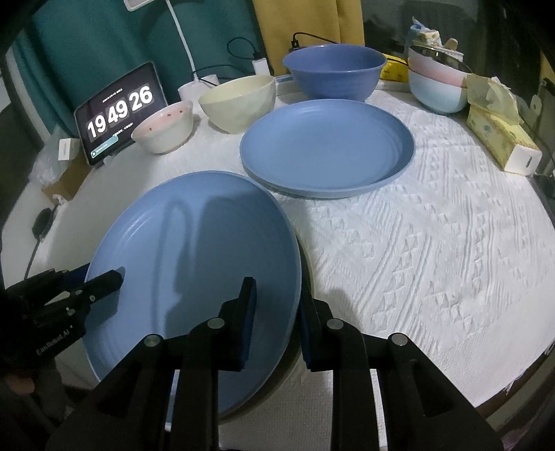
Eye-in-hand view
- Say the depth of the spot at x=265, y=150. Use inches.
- 9.3 in
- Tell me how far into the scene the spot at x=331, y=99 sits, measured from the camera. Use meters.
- 0.256 m
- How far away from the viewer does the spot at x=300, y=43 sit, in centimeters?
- 31.5 cm
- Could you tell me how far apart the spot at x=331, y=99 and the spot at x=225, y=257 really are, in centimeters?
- 25.5 cm
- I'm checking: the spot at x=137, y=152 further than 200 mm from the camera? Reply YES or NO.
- YES
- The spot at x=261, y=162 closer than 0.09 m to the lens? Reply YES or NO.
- NO
